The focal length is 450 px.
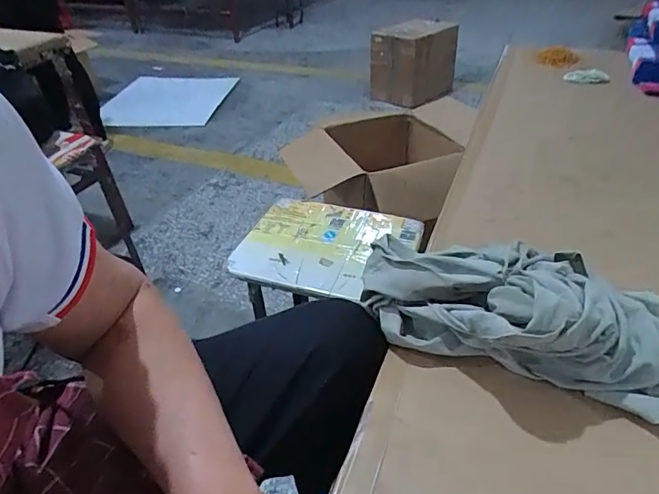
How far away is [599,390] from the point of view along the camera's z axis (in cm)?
35.7

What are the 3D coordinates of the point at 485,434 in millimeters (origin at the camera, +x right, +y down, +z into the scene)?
(117, 140, 338)

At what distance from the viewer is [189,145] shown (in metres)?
2.31

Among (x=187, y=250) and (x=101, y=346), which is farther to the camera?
(x=187, y=250)

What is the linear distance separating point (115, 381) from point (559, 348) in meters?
0.33

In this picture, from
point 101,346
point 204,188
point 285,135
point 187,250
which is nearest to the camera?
point 101,346

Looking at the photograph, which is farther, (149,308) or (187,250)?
(187,250)

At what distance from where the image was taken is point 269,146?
232.1 cm

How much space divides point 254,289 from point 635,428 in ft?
1.80

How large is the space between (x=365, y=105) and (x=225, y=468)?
276.7 centimetres

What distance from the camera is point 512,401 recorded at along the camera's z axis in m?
0.37

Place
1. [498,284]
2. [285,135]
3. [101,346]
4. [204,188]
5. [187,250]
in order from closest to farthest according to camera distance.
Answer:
[101,346] → [498,284] → [187,250] → [204,188] → [285,135]

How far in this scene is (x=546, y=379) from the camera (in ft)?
1.23

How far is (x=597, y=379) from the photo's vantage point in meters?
0.35

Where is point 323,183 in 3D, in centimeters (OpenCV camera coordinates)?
(-2.0, -20.5, 144.7)

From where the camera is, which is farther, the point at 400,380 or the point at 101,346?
the point at 400,380

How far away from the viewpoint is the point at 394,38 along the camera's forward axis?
2492 mm

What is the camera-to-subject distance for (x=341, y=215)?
850 mm

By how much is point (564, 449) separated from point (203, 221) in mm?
1604

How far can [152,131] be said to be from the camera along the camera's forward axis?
2509mm

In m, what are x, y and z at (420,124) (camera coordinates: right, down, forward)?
(0.332, -0.444, 1.642)

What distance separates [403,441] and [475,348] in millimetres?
100

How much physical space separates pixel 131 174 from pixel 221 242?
0.69 metres
